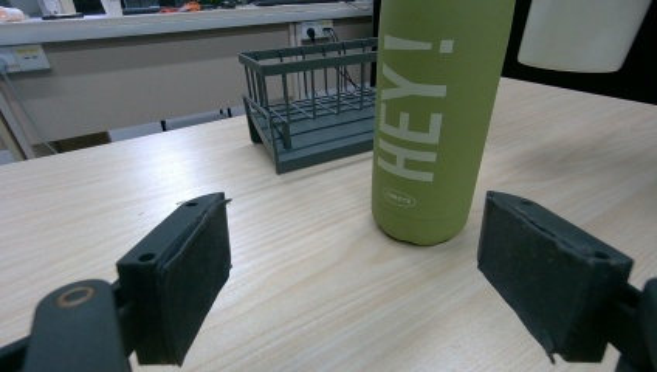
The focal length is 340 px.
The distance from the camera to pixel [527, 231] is 8 cm.
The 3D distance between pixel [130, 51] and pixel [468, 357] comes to 157 cm.
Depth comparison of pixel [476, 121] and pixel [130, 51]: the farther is pixel [130, 51].
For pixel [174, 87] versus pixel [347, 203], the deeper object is pixel [174, 87].
